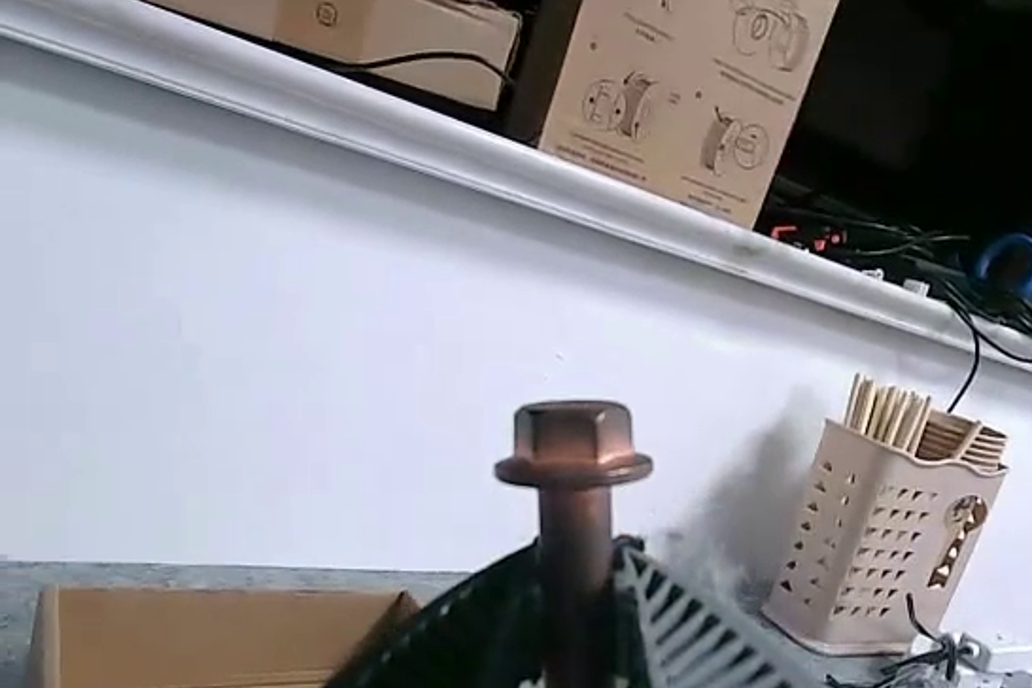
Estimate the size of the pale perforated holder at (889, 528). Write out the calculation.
Real size: about 15.2 cm
Opposite edges: (845, 654), (913, 457)
Apparent size = sqrt((913 - 845)^2 + (654 - 457)^2) = 208 px
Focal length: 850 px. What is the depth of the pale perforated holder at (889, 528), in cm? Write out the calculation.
Distance from the camera = focal length * real size / apparent size = 850 * 15.2 / 208 = 62.1 cm
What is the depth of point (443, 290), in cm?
48.5
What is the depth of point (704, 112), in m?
0.547
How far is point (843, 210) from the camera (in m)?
0.728
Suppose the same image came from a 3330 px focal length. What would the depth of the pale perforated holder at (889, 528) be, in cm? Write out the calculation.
Distance from the camera = focal length * real size / apparent size = 3330 * 15.2 / 208 = 243.3 cm
